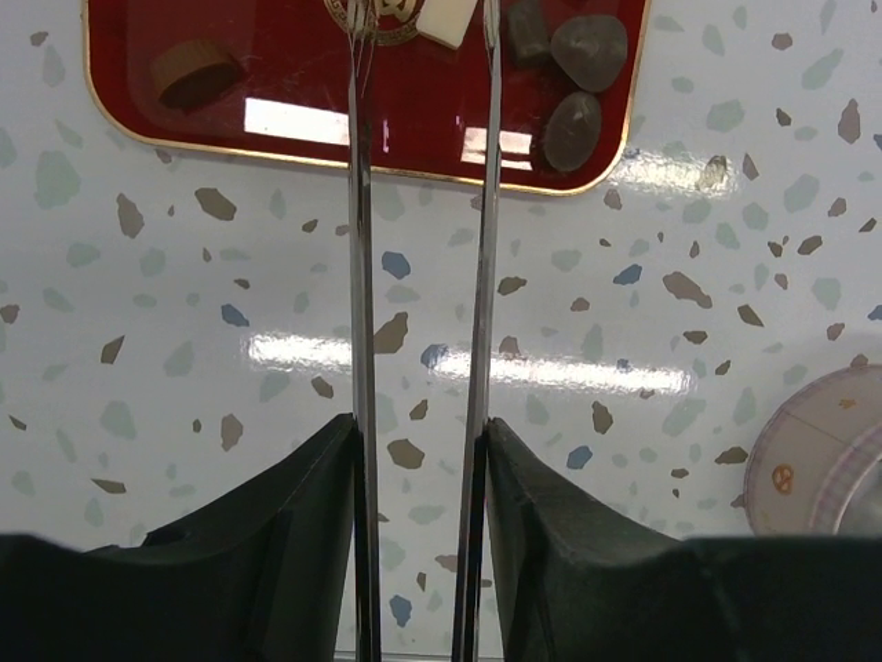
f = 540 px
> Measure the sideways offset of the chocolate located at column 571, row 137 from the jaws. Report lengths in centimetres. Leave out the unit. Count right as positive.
6.4
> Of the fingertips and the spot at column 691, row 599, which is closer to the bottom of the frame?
The spot at column 691, row 599
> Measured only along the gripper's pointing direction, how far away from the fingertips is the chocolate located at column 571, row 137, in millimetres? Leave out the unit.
148
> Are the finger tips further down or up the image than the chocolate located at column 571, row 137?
Down
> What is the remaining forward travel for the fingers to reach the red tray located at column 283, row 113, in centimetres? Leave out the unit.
16.6
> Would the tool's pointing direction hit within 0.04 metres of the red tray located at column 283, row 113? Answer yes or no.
No
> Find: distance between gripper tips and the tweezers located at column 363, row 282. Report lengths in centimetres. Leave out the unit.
13.9
